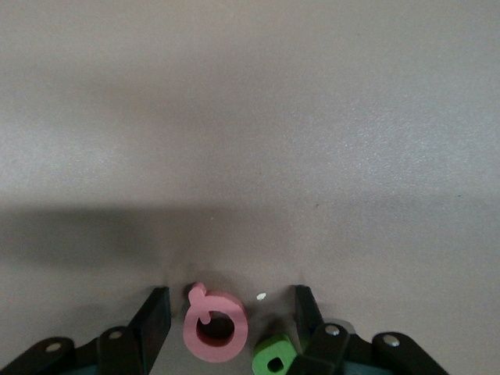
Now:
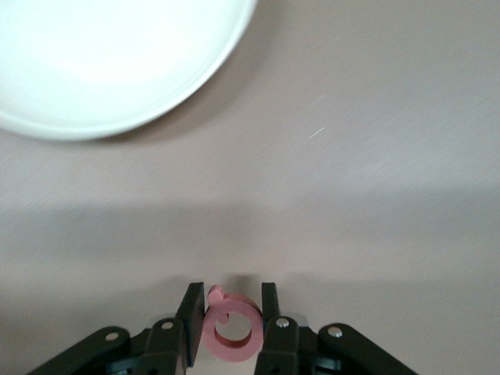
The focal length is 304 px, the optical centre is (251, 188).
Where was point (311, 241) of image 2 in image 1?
[482, 98]
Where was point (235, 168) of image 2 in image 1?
[391, 12]
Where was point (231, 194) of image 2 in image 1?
[386, 42]
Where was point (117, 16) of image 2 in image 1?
out of view
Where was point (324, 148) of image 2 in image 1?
out of view
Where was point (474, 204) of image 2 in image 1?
out of view
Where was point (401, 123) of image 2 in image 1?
out of view
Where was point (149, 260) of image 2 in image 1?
[287, 118]
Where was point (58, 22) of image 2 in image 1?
out of view
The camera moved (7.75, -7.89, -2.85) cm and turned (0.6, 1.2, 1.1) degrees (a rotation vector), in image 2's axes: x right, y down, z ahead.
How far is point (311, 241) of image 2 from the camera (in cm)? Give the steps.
Same point in image 1: (482, 98)
Lens distortion: small
With the camera's turn undone = (482, 98) rotated by (-0.6, -1.2, -1.1) degrees = (470, 99)
Disparity in x = 470 − 311 = 159 px
Pixels from centre = 470 − 251 = 219 px
Depth = (focal length × move right − pixels from centre × move ahead) ÷ disparity = (304 × 7.75 − 219 × (-2.85)) ÷ 159 = (2356 − (-624.15)) ÷ 159 = 2980.15 ÷ 159 = 18.7 cm
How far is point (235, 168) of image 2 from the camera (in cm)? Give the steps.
Same point in image 1: (391, 12)
Lens distortion: small
With the camera's turn undone = (391, 12) rotated by (-0.6, -1.2, -1.1) degrees = (379, 15)
Disparity in y = 15 − 168 = -153 px
Pixels from centre = 15 − 188 = -173 px
Depth = (focal length × move down − pixels from centre × move ahead) ÷ disparity = (304 × (-7.89) − (-173) × (-2.85)) ÷ (-153) = (-2398.56 − 493.05) ÷ (-153) = -2891.61 ÷ (-153) = 18.9 cm
